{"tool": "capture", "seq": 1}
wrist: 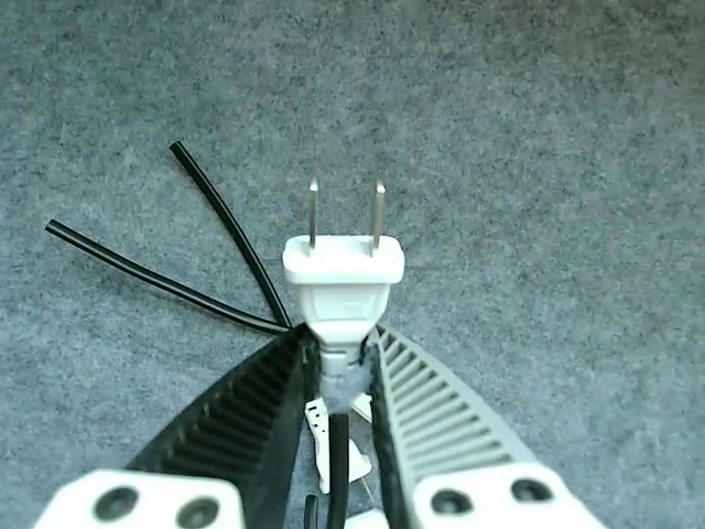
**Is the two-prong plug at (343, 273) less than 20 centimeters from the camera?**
yep

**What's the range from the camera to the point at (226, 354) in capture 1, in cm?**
22.6 centimeters

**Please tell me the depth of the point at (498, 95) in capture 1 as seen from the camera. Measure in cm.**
23.1 centimeters

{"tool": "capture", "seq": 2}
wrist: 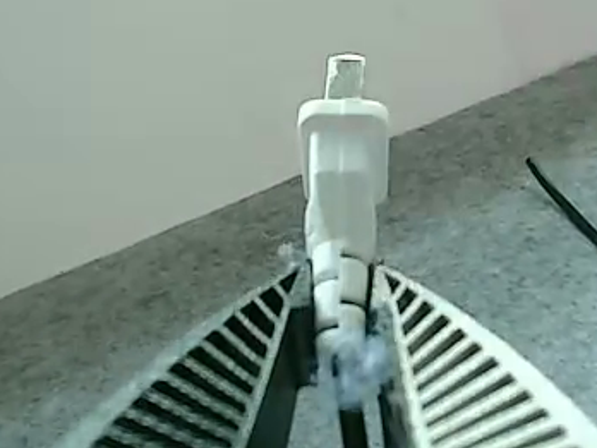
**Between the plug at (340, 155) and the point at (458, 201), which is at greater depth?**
the point at (458, 201)

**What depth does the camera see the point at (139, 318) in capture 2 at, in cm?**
40.3 centimeters

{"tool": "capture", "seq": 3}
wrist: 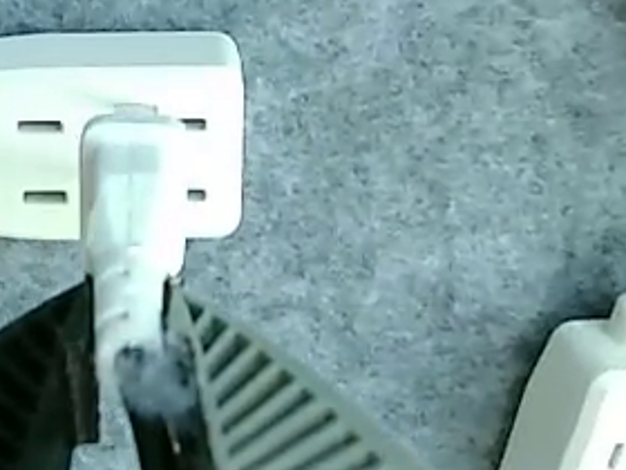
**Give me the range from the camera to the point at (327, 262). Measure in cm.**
19.2 centimeters

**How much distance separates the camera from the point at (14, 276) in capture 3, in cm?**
18.1 centimeters

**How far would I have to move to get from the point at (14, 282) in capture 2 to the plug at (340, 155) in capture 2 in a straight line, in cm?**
37.4 centimeters

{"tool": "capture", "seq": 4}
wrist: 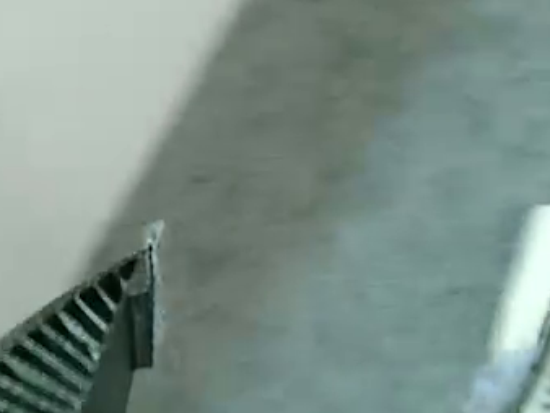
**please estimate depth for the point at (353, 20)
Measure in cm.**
31.2 centimeters

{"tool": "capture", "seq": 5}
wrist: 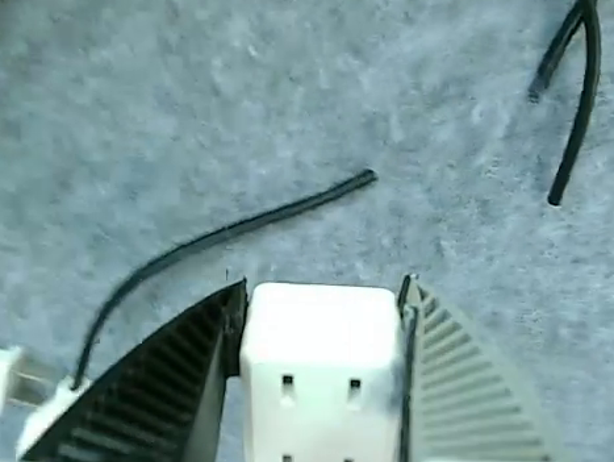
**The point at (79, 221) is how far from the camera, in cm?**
19.0 centimeters

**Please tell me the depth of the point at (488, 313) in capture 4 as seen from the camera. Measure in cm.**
26.4 centimeters

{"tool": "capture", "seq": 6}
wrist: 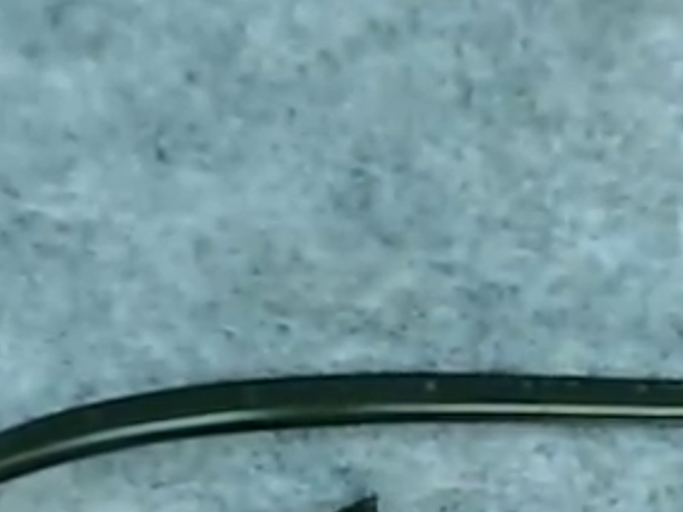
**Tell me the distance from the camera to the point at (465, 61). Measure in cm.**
9.6 centimeters

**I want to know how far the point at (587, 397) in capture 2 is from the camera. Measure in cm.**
29.0 centimeters

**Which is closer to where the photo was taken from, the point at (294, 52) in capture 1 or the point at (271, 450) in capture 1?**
the point at (271, 450) in capture 1

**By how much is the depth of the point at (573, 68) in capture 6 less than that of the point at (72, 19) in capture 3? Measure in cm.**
6.5 centimeters

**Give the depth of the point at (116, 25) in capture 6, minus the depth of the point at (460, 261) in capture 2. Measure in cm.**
-28.3 centimeters

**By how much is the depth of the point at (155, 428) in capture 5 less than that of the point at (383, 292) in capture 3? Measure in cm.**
10.9 centimeters

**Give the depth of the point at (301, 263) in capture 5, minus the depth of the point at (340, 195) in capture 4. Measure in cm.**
-10.8 centimeters

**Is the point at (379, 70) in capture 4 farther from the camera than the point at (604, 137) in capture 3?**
yep

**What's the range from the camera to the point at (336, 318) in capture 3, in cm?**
19.9 centimeters

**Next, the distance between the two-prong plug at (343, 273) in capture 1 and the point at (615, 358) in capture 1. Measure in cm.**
18.3 centimeters

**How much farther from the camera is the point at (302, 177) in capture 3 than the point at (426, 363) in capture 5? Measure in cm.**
7.8 centimeters

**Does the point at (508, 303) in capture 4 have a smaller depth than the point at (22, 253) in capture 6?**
nope

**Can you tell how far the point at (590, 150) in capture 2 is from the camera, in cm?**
45.4 centimeters

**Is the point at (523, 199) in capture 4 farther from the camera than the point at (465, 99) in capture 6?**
yep

